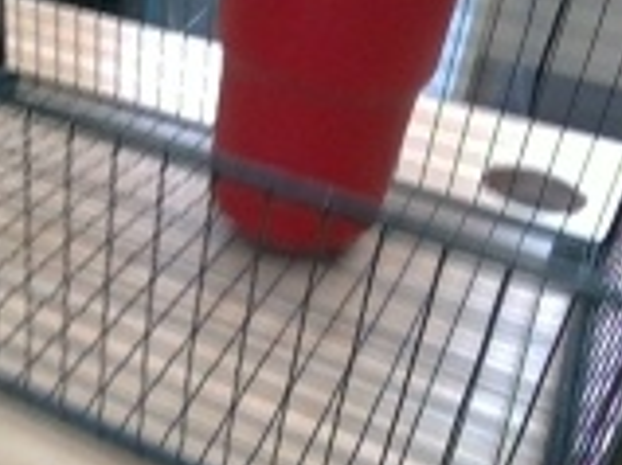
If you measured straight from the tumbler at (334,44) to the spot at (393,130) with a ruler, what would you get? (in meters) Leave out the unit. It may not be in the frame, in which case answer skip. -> 0.047
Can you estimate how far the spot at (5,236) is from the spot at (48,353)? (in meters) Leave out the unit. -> 0.075
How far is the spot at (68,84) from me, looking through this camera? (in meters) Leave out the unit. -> 0.451
